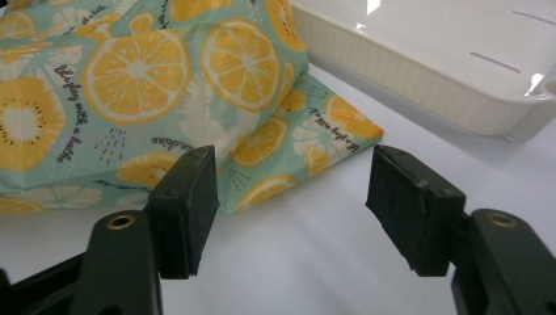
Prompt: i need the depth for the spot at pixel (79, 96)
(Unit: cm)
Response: approx. 13.4 centimeters

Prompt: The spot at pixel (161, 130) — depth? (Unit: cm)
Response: approx. 13.8 centimeters

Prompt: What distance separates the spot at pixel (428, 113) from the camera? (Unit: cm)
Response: approx. 19.6 centimeters

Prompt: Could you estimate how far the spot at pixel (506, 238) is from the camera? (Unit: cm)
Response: approx. 6.2 centimeters

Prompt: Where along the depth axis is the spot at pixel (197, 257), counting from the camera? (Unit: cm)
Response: approx. 8.0 centimeters

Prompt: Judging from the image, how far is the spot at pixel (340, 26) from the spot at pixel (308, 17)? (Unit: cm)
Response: approx. 3.1 centimeters

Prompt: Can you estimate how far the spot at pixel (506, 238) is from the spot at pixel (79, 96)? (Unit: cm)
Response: approx. 16.8 centimeters

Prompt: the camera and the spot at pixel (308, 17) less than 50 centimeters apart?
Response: yep

